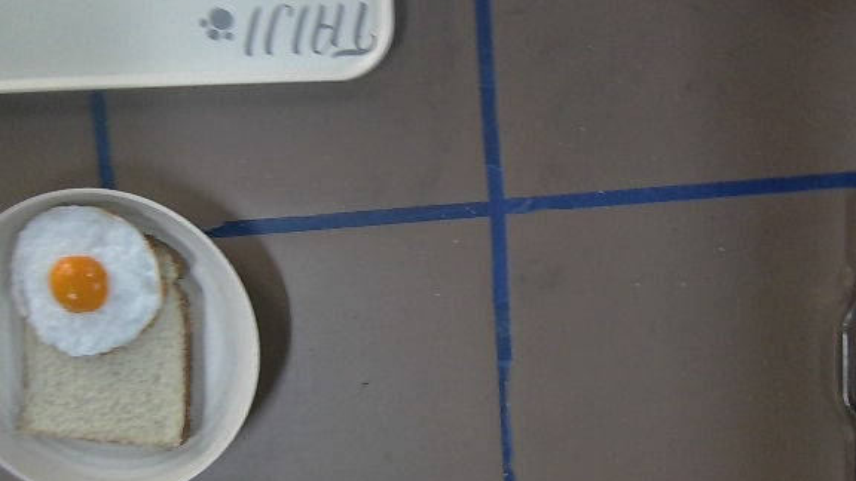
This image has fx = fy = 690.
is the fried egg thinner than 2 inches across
no
